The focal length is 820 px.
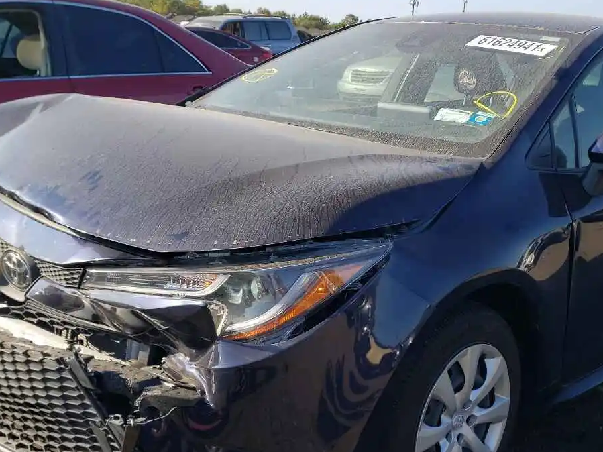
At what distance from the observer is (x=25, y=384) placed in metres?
2.23

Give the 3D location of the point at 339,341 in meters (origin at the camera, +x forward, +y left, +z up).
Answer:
(2.11, -0.10, -0.30)

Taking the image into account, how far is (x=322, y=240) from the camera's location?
2158 millimetres

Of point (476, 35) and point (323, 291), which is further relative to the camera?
point (476, 35)

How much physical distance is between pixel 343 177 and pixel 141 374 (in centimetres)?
78

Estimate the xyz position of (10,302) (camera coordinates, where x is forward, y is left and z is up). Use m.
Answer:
(2.41, 0.83, -0.22)

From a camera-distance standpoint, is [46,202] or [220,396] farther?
[46,202]

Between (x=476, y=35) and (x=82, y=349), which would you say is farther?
(x=476, y=35)

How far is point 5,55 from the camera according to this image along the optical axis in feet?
15.8

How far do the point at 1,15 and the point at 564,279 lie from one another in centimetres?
355

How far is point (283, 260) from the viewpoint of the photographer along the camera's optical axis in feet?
6.94

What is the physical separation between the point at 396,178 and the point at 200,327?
739mm

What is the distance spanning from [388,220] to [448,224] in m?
0.24

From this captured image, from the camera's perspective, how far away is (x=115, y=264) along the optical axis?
86.0 inches

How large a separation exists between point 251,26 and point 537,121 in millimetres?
17872

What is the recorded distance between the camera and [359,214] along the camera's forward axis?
2211 mm

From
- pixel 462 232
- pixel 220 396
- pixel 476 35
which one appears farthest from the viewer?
pixel 476 35

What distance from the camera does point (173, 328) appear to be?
208cm

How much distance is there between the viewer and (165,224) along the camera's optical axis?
86.5 inches

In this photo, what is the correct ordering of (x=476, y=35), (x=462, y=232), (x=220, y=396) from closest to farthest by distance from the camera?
(x=220, y=396)
(x=462, y=232)
(x=476, y=35)

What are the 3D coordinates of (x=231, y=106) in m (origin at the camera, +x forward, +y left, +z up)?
(3.55, 0.30, 0.51)

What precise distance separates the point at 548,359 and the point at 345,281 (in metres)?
1.08

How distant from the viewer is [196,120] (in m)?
2.93
